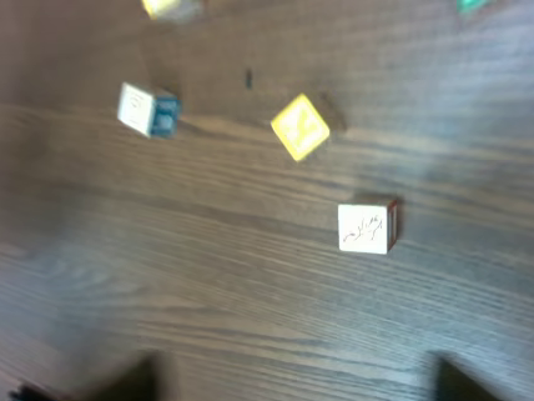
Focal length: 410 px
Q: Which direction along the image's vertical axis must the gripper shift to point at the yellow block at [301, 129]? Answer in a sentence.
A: It's up.
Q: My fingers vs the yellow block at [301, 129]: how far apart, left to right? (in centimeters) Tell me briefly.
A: For the yellow block at [301, 129]: 0.4 cm to the right.
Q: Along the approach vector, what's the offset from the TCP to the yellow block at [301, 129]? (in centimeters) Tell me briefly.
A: The yellow block at [301, 129]: 18.0 cm.
